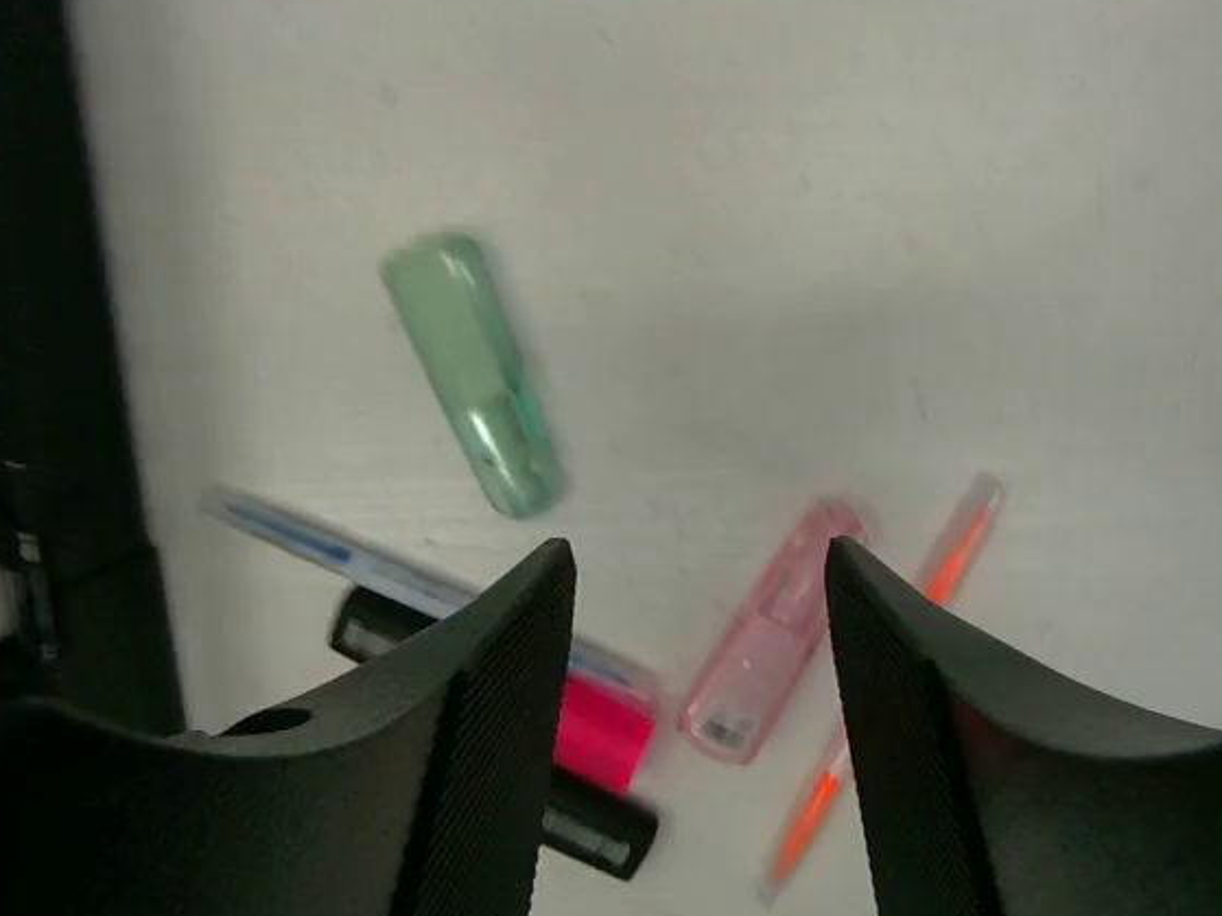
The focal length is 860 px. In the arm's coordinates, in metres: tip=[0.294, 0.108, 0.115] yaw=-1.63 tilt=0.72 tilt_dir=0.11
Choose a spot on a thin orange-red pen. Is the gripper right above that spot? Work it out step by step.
Thin orange-red pen: at (949, 560)
Going straight down, the gripper lands at: (755, 440)
Error right in the picture ≈ 0.057 m
Error up in the picture ≈ -0.035 m
Picture right, in the arm's axes = (cos(yaw), sin(yaw)) = (cos(-1.63), sin(-1.63)) = (-0.059, -0.998)
Picture up, in the arm's axes = (-sin(yaw), cos(yaw)) = (0.998, -0.059)
Move = error right * picture right + error up * picture up = 0.057 * (-0.059, -0.998) + (-0.035) * (0.998, -0.059) = (-0.038, -0.055) m
Goal = tip + move = (0.294, 0.108) + (-0.038, -0.055) = (0.256, 0.053) m
Distance to move = sqrt((-0.038)^2 + (-0.055)^2) = 0.067 m
Lined up (within 0.02 m)? 0.067 >= 0.02, so no
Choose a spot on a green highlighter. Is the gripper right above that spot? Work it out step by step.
Green highlighter: at (440, 283)
Going straight down, the gripper lands at: (755, 440)
Error right in the picture ≈ -0.089 m
Error up in the picture ≈ 0.045 m
Picture right, in the arm's axes = (cos(yaw), sin(yaw)) = (cos(-1.63), sin(-1.63)) = (-0.059, -0.998)
Picture up, in the arm's axes = (-sin(yaw), cos(yaw)) = (0.998, -0.059)
Move = error right * picture right + error up * picture up = -0.089 * (-0.059, -0.998) + 0.045 * (0.998, -0.059) = (0.050, 0.086) m
Goal = tip + move = (0.294, 0.108) + (0.050, 0.086) = (0.344, 0.194) m
Distance to move = sqrt(0.050^2 + 0.086^2) = 0.099 m
Lined up (within 0.02 m)? 0.099 >= 0.02, so no
